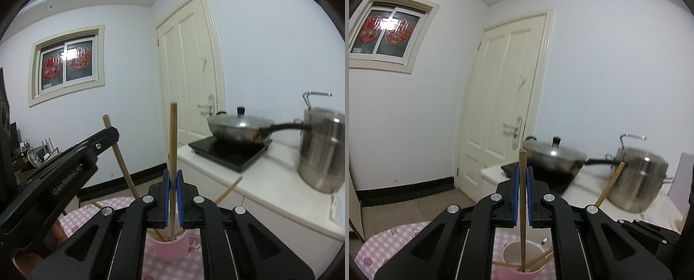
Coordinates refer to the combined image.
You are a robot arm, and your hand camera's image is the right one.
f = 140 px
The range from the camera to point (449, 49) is 1113 mm.
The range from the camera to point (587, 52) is 715 mm.
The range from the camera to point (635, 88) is 578 mm.
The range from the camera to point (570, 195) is 497 mm.
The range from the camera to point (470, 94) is 1359 mm.
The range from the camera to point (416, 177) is 1178 mm.
